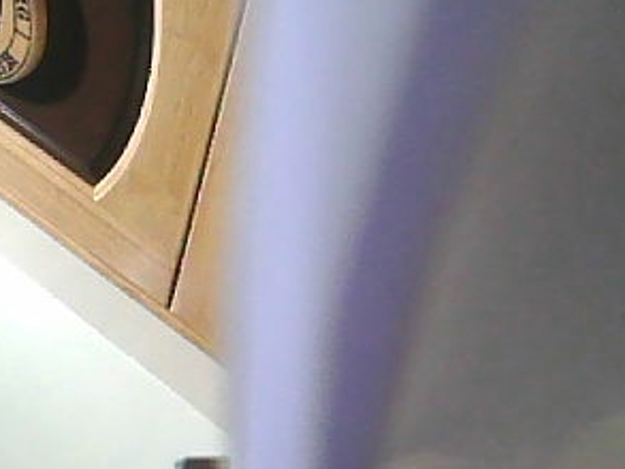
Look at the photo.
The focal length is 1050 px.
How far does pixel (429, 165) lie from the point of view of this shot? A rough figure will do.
17 centimeters
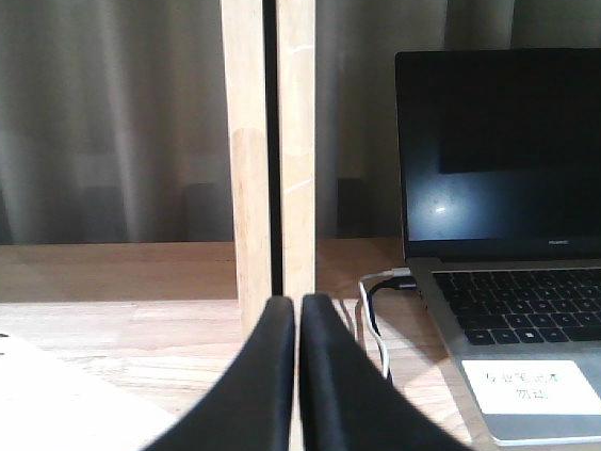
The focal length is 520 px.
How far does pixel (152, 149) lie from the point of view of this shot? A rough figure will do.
64 centimeters
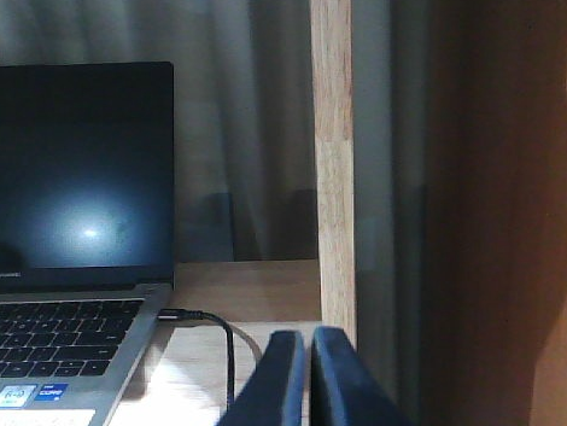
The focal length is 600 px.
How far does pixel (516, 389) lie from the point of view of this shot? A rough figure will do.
55 centimeters
